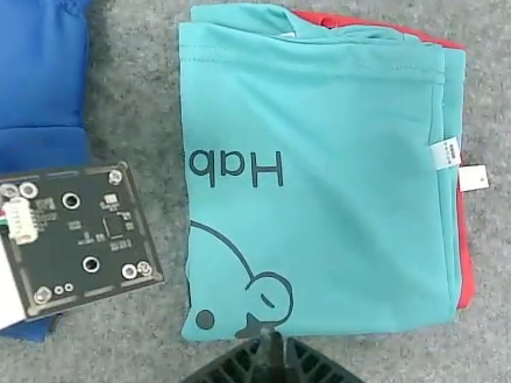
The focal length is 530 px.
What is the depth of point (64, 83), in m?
0.278
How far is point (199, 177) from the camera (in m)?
0.269
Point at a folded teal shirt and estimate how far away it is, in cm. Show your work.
Pixel: (318, 206)
Edges: (331, 14), (335, 333)
Size in the image = √((335 - 331)² + (333 - 14)²) = 319 px
Actual size ≈ 17.6 cm
Depth = focal length × actual size / size in the image = 530 × 17.6 / 319 = 29.2 cm
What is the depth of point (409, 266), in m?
0.273
